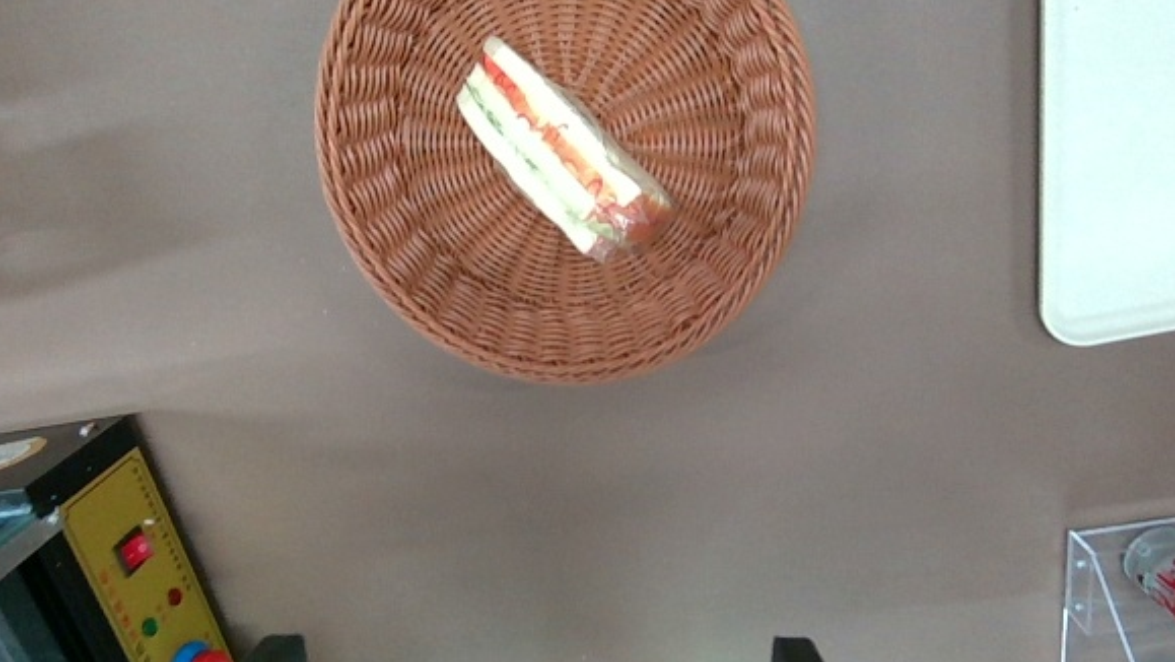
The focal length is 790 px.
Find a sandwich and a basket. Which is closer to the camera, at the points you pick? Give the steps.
Sandwich: pixel (559, 151), depth: about 42.2 cm
Basket: pixel (417, 244), depth: about 52.2 cm
Comparison: 42.2 < 52.2
Closer: sandwich
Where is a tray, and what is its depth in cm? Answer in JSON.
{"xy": [1135, 122], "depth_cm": 49.8}
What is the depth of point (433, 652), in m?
0.686
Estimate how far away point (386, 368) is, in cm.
58.3
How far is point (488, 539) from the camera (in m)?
0.638
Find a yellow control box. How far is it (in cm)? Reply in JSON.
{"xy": [143, 579], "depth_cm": 58.0}
